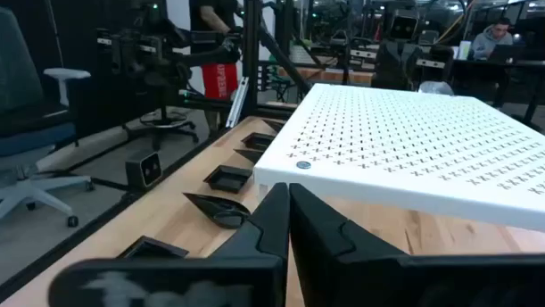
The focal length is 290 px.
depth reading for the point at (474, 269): 4 centimeters
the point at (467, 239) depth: 37 centimeters
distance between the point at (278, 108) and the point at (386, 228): 51 centimeters
